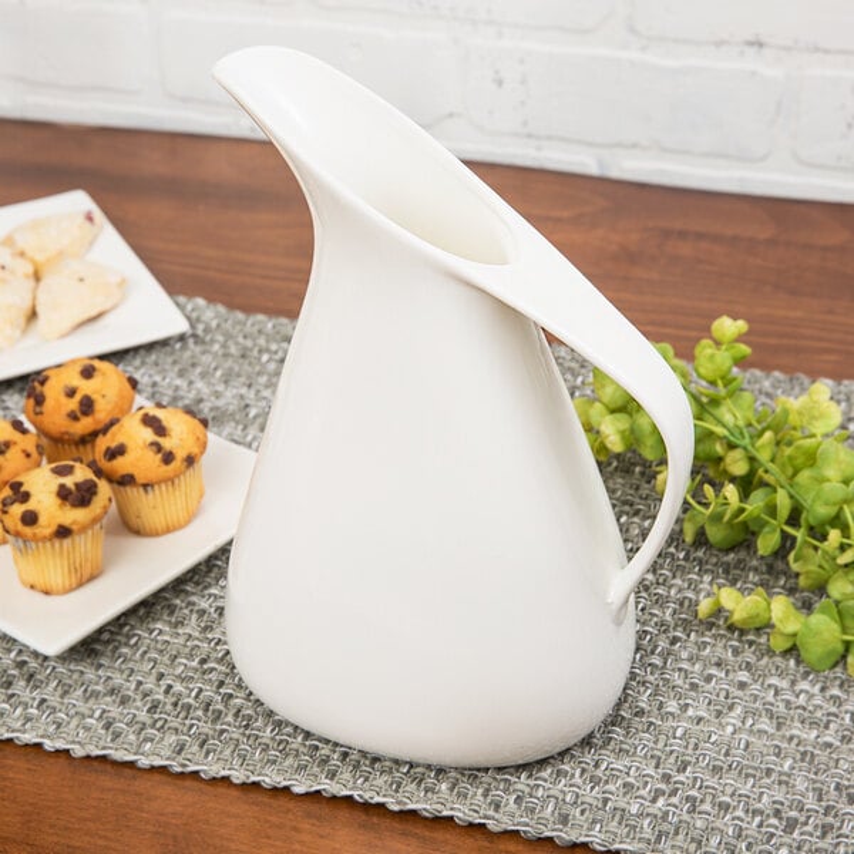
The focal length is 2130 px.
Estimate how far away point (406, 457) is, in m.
0.687
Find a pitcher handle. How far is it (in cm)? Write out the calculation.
Pixel: (615, 357)
Endpoints: (524, 221), (675, 520)
Apparent size = sqrt((675 - 524)^2 + (520 - 221)^2) = 335 px
Real size ≈ 10.5 cm
Depth = focal length * real size / apparent size = 2130 * 10.5 / 335 = 66.8 cm
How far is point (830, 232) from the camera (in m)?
1.114
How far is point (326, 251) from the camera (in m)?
0.685
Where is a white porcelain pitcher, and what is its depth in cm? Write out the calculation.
Pixel: (430, 457)
Endpoints: (362, 87), (481, 765)
Apparent size = sqrt((481 - 362)^2 + (765 - 87)^2) = 688 px
Real size ≈ 22.7 cm
Depth = focal length * real size / apparent size = 2130 * 22.7 / 688 = 70.3 cm
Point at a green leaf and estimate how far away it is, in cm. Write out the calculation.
Pixel: (820, 642)
Endpoints: (816, 614), (824, 669)
Apparent size = sqrt((824 - 816)^2 + (669 - 614)^2) = 56 px
Real size ≈ 2.1 cm
Depth = focal length * real size / apparent size = 2130 * 2.1 / 56 = 79.9 cm
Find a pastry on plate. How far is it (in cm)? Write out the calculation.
Pixel: (154, 467)
Endpoints: (153, 406), (155, 535)
Apparent size = sqrt((155 - 153)^2 + (535 - 406)^2) = 129 px
Real size ≈ 5.1 cm
Depth = focal length * real size / apparent size = 2130 * 5.1 / 129 = 84.2 cm
